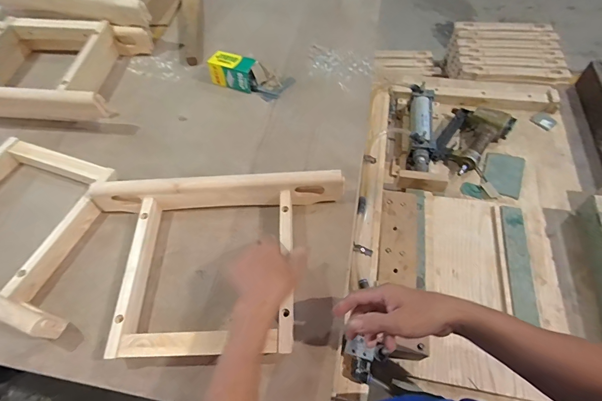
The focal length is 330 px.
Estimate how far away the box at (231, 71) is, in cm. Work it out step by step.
Edge pixels: (207, 65), (255, 76)
Real size ~ 13.0 cm
Size in pixels = sqrt((255 - 207)**2 + (76 - 65)**2) = 49 px
Depth = focal length * real size / size in pixels = 330 * 13.0 / 49 = 87.6 cm
